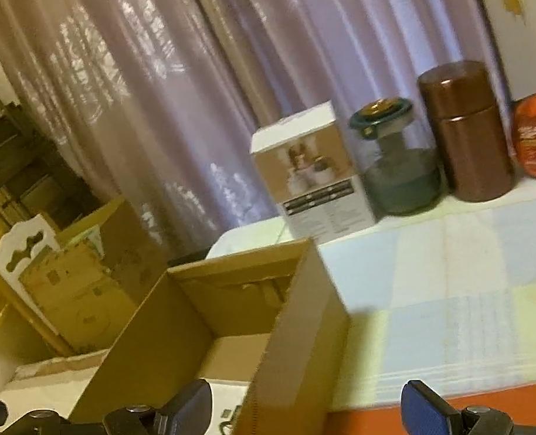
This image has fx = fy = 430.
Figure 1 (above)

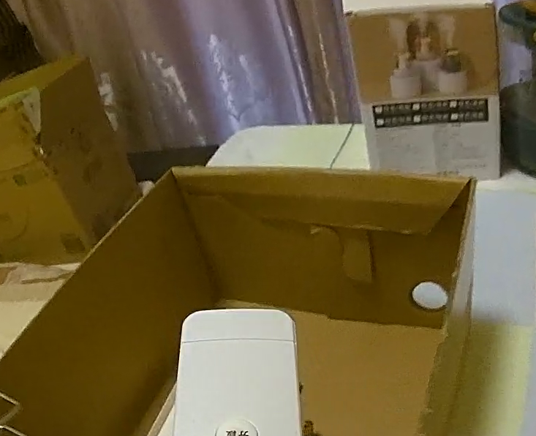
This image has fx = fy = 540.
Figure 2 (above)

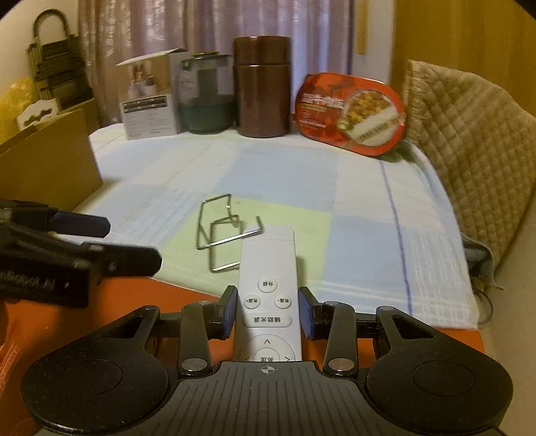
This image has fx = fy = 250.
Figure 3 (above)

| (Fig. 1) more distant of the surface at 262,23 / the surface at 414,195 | surface at 262,23 |
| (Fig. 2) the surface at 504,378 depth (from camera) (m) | 0.3 |
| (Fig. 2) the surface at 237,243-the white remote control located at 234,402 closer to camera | white remote control located at 234,402 |
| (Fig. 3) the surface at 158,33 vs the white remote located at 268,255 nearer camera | white remote located at 268,255 |
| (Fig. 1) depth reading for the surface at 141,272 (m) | 1.3 |
